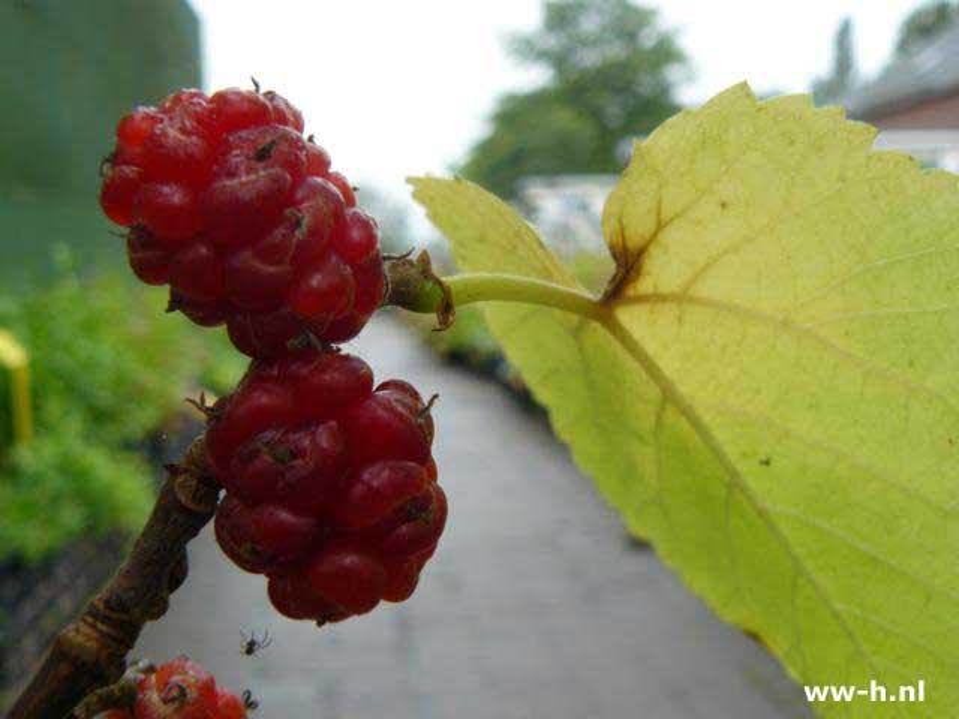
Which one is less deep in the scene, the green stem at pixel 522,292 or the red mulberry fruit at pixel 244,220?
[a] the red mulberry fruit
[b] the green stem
[a]
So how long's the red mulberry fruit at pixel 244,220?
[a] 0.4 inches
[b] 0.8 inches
[b]
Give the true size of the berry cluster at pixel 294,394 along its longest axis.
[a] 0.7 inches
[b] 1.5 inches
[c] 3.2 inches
[b]
